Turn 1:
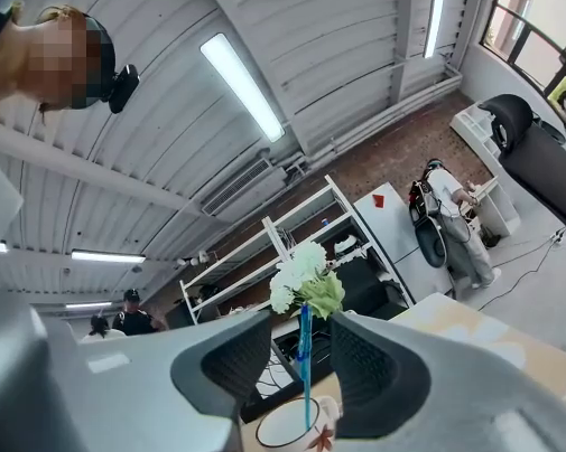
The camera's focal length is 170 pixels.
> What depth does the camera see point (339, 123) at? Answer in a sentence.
Point (339, 123) has a depth from the camera of 2.46 m.
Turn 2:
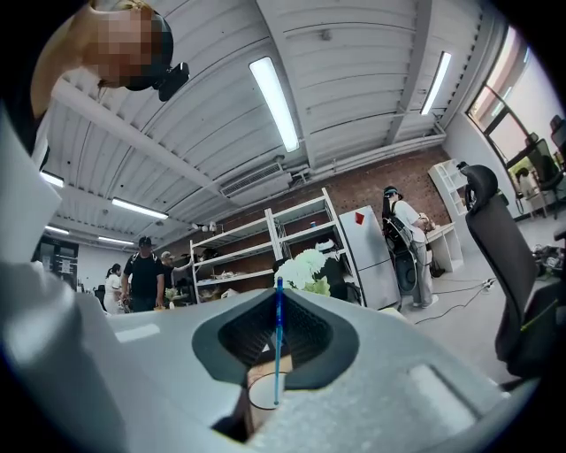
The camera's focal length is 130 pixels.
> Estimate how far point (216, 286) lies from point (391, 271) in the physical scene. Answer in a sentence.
distance from point (391, 271) to point (216, 286) is roughly 3.03 m
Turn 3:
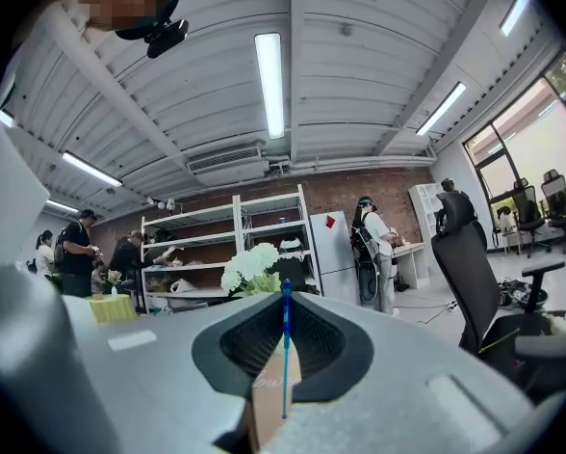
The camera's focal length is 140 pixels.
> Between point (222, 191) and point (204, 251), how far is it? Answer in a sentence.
The real-world distance between point (204, 251) and point (222, 191) is approximately 1.23 m.
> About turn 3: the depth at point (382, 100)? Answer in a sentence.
The distance from the camera to point (382, 100) is 1.43 m.
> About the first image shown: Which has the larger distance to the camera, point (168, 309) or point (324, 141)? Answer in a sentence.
Of point (168, 309) and point (324, 141), the more distant from the viewpoint is point (168, 309).
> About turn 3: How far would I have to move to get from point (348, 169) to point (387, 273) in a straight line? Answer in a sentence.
The vector from point (348, 169) to point (387, 273) has a length of 2.15 m.
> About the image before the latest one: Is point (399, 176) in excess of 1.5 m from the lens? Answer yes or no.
Yes.
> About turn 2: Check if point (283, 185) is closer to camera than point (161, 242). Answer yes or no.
Yes.
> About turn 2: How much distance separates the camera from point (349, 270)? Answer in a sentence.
From the look of it, point (349, 270) is 1.72 m from the camera.
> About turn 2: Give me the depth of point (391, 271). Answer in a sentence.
The z-distance from the camera to point (391, 271) is 1.44 m.
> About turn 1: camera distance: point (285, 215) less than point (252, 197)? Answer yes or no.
Yes.
